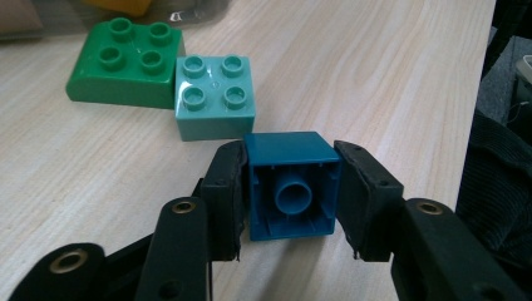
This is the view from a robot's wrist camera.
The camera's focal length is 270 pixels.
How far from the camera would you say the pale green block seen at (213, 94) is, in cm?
11.2 cm
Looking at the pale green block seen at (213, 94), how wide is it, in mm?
32 mm
